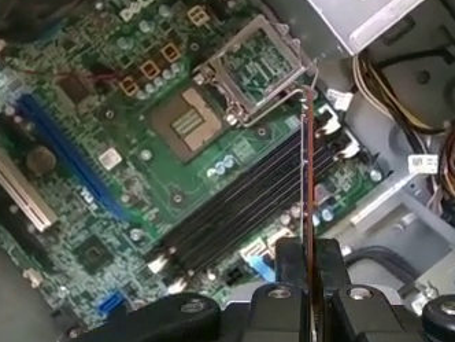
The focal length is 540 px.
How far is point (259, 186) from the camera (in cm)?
37.4
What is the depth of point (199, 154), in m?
0.379
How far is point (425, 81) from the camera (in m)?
0.390
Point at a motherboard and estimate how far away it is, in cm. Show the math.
Location: (124, 149)
Edges: (11, 259), (287, 33)
Size in pixels = sqrt((287 - 11)**2 + (259 - 33)**2) = 357 px
Actual size ~ 24.9 cm
Distance = focal length * actual size / size in pixels = 540 * 24.9 / 357 = 37.7 cm
